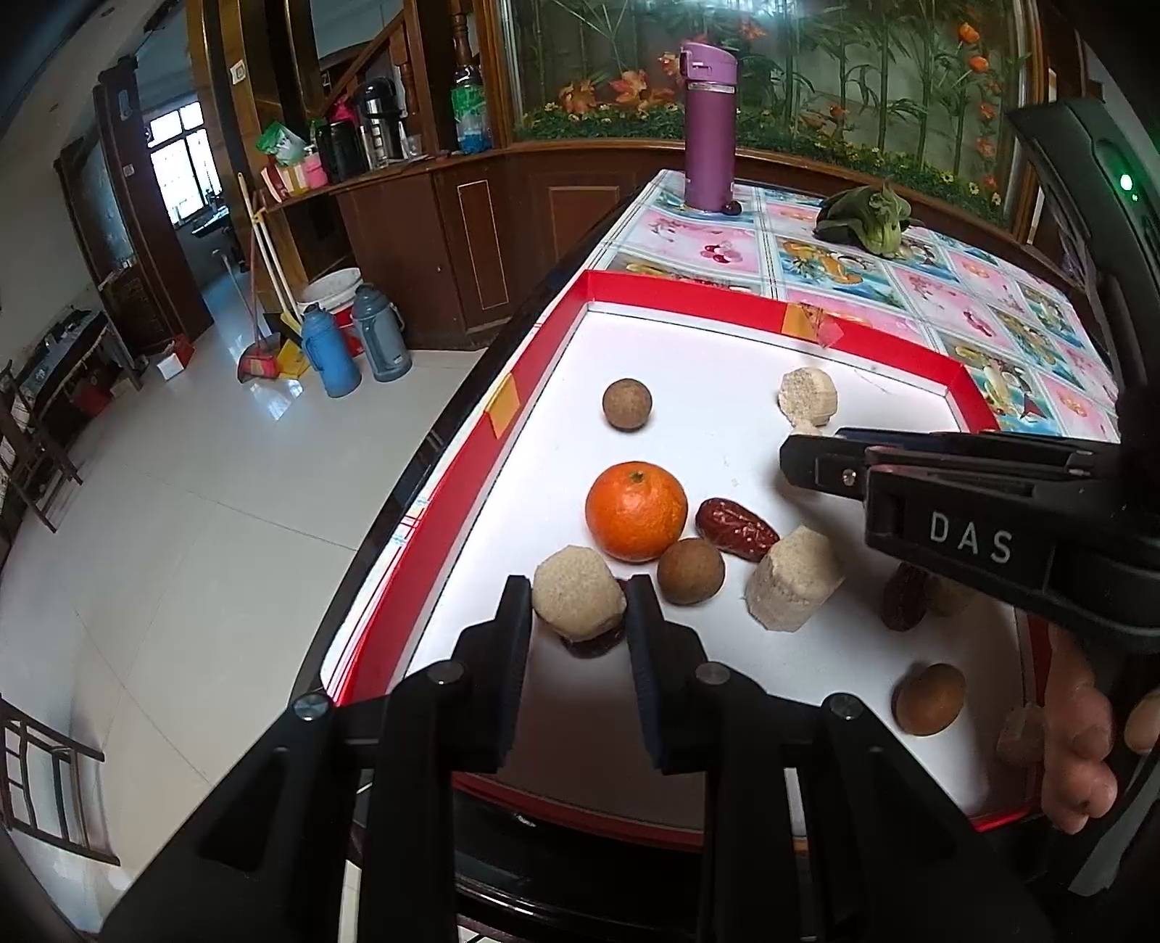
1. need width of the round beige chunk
23 millimetres.
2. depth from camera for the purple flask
407 millimetres.
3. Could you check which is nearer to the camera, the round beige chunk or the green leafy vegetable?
The round beige chunk.
